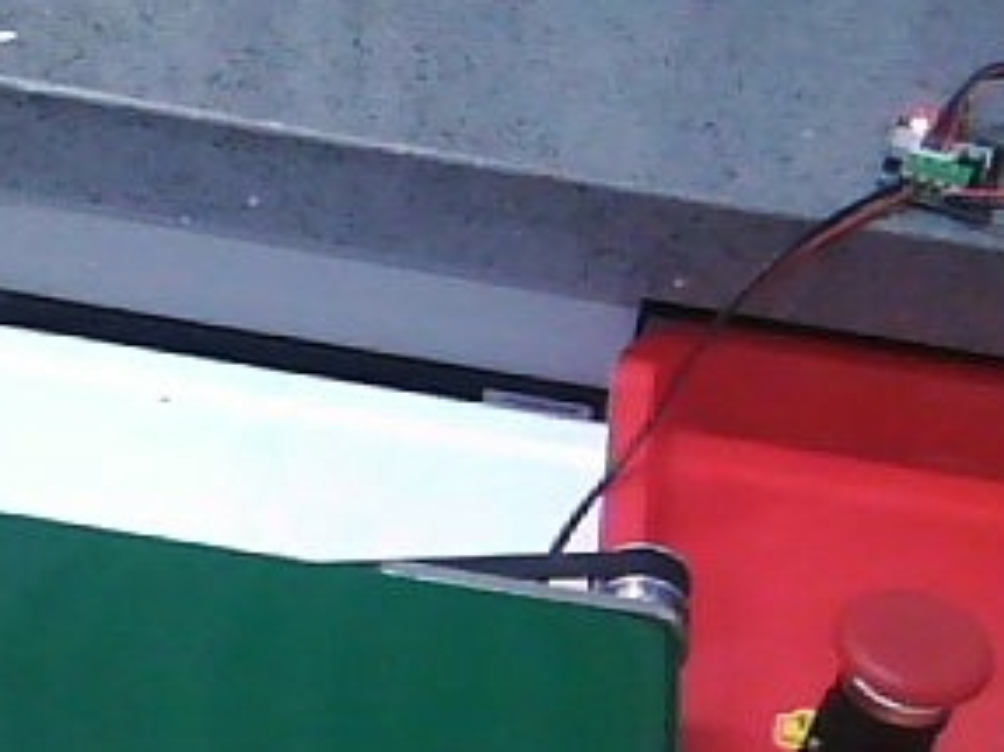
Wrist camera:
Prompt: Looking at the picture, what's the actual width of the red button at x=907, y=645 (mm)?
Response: Close to 36 millimeters.

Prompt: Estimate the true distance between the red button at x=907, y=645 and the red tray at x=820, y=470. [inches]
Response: approx 6.9 inches

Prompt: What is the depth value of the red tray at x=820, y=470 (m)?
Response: Roughly 0.583 meters from the viewpoint.

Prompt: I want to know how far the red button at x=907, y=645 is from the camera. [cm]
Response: I'd estimate 41.7 centimeters.

